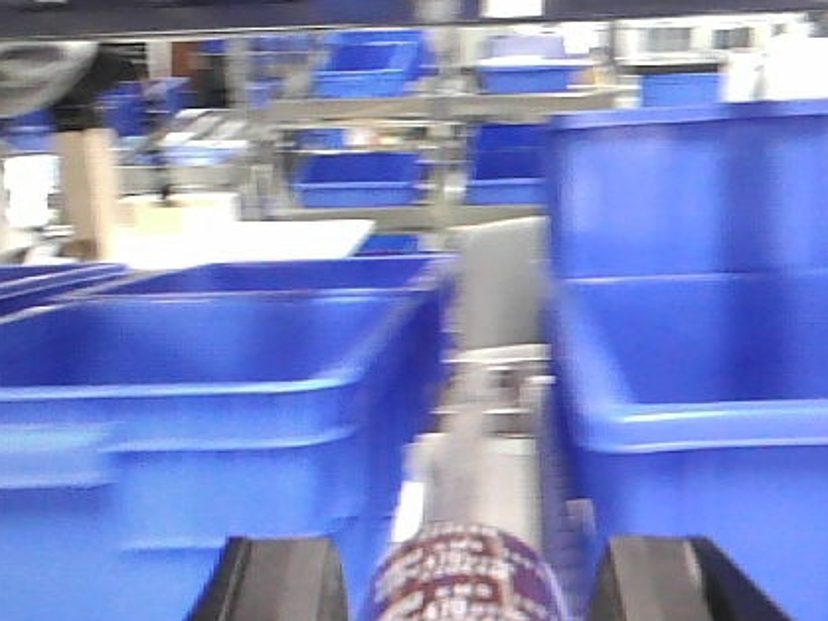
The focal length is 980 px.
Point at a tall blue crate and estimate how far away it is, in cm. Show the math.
Position in the image: (789, 184)
Opposite edges: (738, 103), (747, 270)
Size in the image = √((747 − 738)² + (270 − 103)²) = 167 px
True size ≈ 13.6 cm
Depth = focal length × true size / size in the image = 980 × 13.6 / 167 = 79.8 cm
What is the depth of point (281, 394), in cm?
44.2
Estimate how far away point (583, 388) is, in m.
0.45
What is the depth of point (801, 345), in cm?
78.3
